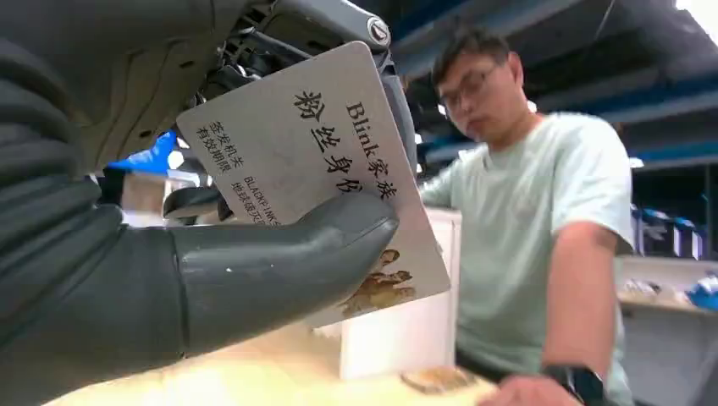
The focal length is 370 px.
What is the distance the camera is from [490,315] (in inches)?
28.36

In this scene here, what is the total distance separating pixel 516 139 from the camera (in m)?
0.726

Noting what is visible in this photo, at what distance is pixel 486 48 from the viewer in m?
0.675
